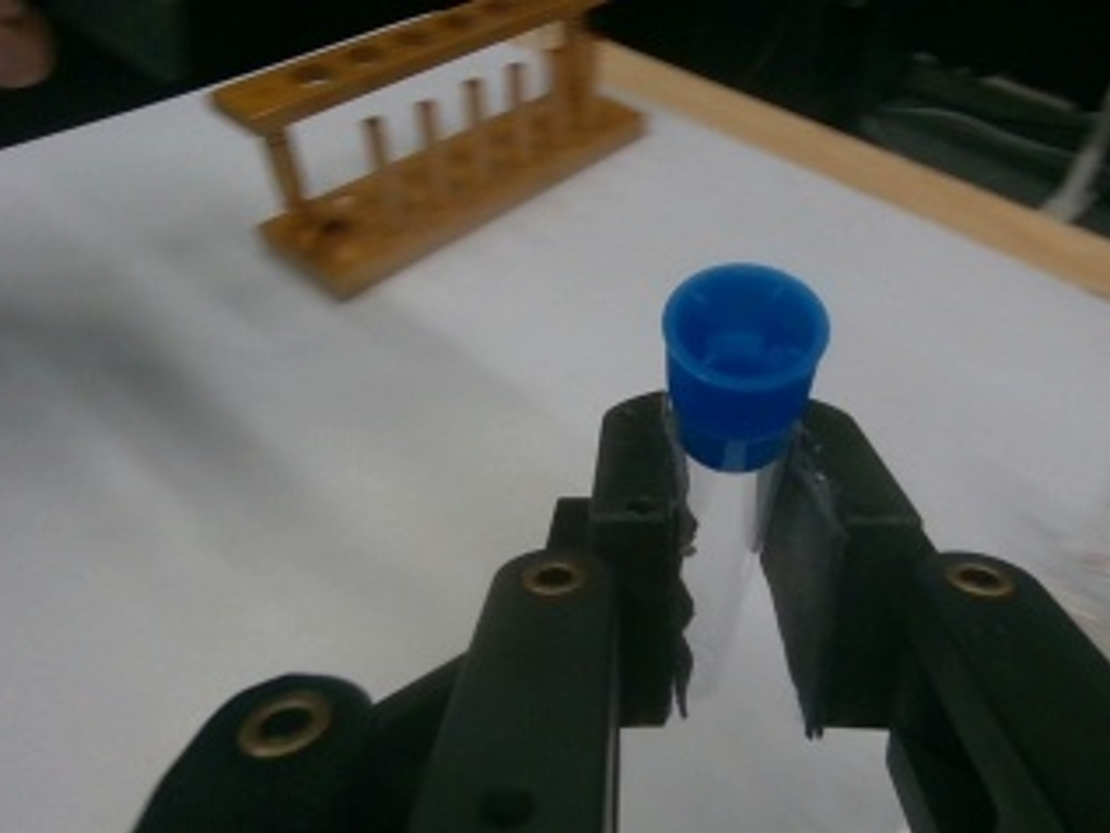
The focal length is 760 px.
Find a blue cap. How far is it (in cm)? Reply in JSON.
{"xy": [744, 313], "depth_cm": 7.2}
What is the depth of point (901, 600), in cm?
7.6
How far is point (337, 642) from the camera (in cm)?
25.6
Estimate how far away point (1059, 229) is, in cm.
48.9
